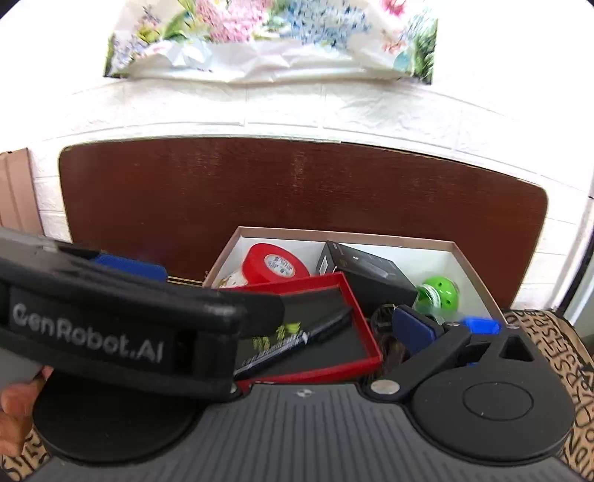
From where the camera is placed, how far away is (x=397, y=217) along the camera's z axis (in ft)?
1.175

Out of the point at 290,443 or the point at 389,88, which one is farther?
the point at 389,88

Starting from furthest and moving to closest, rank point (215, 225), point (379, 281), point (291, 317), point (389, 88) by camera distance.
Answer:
point (215, 225) > point (389, 88) > point (379, 281) > point (291, 317)

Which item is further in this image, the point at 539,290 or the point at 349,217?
the point at 539,290

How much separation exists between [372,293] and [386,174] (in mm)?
153

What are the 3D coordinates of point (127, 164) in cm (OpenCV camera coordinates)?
(-26.8, -11.6, 34.7)

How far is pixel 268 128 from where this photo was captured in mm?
348

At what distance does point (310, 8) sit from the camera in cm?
23.6

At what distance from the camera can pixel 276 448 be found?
1.56 inches

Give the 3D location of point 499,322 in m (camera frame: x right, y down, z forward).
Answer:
(0.194, 0.082, 0.219)

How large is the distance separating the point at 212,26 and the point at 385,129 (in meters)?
0.270

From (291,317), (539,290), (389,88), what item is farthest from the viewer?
(539,290)

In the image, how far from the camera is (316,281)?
25.8 centimetres

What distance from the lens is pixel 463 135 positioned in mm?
339

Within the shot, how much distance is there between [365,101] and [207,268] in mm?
334

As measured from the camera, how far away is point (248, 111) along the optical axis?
0.337m

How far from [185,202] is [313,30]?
0.288 meters

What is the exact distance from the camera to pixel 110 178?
1.174 ft

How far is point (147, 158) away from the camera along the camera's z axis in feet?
1.126

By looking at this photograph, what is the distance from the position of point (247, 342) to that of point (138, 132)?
348mm

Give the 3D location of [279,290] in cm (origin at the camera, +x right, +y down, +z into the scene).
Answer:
(-2.3, 4.6, 25.4)

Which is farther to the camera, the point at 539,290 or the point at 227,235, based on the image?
the point at 539,290

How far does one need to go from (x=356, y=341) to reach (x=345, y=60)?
308 mm
